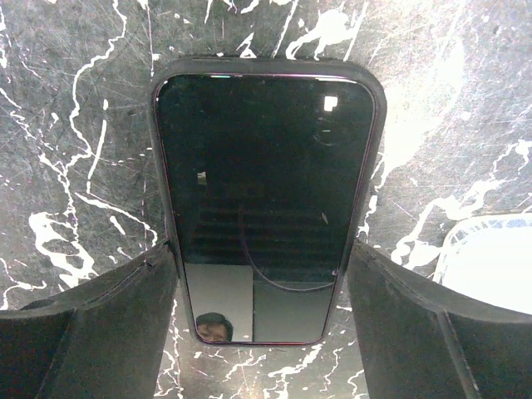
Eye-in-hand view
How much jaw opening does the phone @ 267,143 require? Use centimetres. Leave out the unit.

7.4

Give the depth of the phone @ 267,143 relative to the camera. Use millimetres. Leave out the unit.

107

